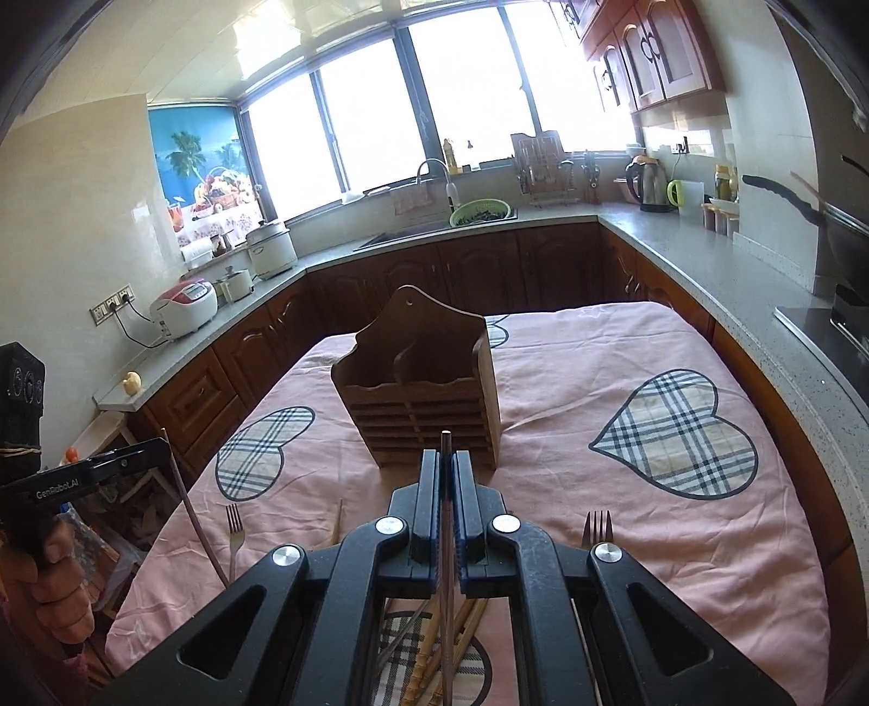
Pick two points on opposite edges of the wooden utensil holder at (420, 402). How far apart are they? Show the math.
Real size ≈ 19.1 cm
Opposite edges: (414, 464), (419, 288)
Apparent size = √((419 − 414)² + (464 − 288)²) = 176 px
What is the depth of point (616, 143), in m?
1.47
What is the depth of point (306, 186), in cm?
204.1
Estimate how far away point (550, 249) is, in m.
1.31
